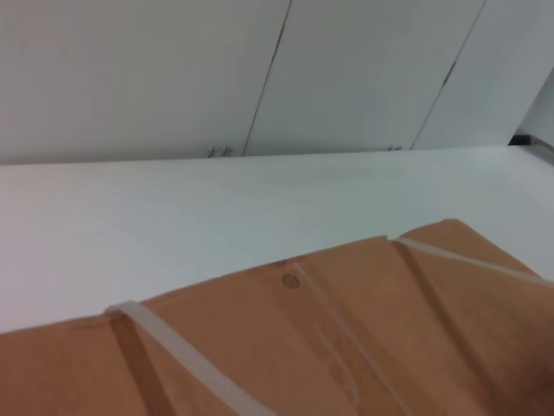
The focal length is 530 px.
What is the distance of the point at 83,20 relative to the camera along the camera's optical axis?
40.0cm

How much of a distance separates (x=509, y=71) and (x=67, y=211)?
667 mm

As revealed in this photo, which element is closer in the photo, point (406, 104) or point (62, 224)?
point (62, 224)

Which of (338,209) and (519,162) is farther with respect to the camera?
(519,162)

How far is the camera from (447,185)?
67.0 centimetres

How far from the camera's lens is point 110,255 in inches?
14.43

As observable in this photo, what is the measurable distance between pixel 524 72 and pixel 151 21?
2.010ft

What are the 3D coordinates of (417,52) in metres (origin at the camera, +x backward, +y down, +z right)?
(-0.639, -0.190, 0.176)

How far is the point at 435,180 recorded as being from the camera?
67.0cm

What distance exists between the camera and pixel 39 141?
1.429 feet

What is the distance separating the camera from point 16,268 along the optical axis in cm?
33.0

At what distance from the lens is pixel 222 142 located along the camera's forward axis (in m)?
0.548

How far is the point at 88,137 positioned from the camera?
0.459 m

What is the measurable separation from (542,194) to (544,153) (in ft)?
0.716

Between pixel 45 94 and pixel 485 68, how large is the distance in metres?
0.586

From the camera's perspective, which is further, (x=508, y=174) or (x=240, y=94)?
(x=508, y=174)

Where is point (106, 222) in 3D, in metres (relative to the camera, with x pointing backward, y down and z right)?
(-0.398, 0.009, -0.123)

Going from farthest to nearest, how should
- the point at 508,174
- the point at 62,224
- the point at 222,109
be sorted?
the point at 508,174, the point at 222,109, the point at 62,224

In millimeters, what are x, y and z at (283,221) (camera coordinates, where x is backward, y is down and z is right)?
(-474, 10, 11)

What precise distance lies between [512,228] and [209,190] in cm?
36.0

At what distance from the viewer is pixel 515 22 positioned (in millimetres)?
722

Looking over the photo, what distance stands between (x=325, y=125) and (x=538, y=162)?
44.6 cm

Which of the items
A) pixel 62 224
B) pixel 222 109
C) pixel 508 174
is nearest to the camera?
pixel 62 224
